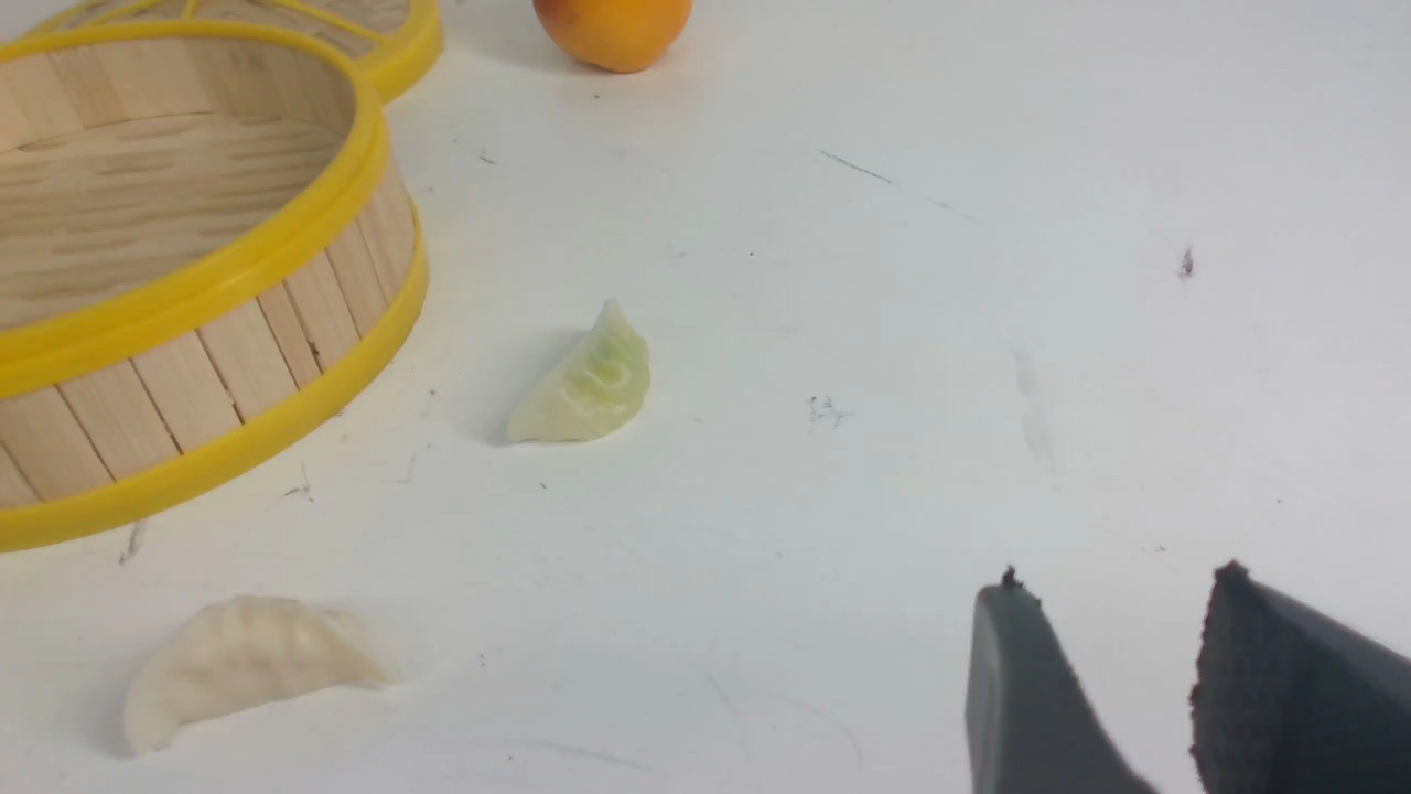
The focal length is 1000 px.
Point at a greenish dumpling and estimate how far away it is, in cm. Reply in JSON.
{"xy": [581, 382], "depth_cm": 30.4}
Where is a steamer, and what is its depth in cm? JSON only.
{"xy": [219, 277], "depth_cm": 27.7}
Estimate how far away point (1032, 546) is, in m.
0.27
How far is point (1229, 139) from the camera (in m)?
0.43
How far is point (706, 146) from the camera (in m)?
0.45
